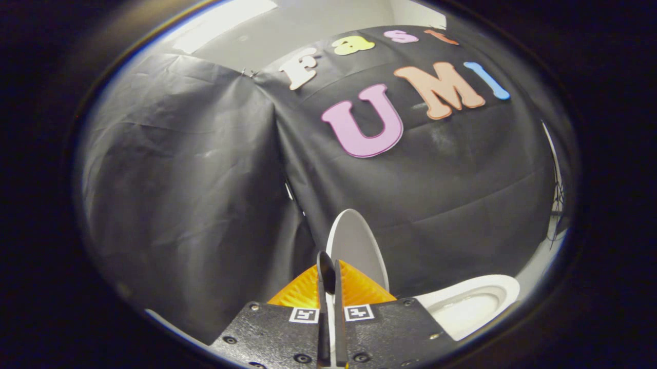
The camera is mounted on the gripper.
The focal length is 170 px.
What's the depth of the surface at (447, 178) in this frame?
43.2 cm
What's the depth of the surface at (205, 134) in this frame?
40.8 cm
What's the depth of the surface at (335, 95) in this frame?
58.2 cm
What's the depth of the surface at (380, 104) in this frame?
50.9 cm
What's the depth of the surface at (292, 180) in this frame?
61.7 cm
What's the depth of the surface at (336, 72) in this frame?
57.7 cm
How far is the surface at (211, 132) from where the picture was taken?
43.0 cm
What is the true 3D distance from the surface at (447, 178) to the surface at (335, 95)?
55.6 cm
